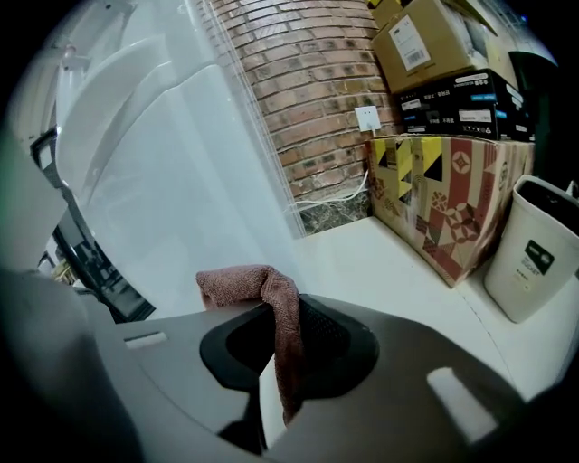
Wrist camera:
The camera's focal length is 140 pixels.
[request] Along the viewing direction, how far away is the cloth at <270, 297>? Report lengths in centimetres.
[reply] 8.5 cm
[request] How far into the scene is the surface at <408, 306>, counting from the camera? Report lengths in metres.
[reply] 0.218 m
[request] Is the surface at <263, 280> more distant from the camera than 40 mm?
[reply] Yes
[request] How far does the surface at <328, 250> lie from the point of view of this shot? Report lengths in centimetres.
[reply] 46.4 cm
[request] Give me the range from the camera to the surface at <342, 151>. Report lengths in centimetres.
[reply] 43.1 cm
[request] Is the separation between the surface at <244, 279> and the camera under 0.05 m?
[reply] No
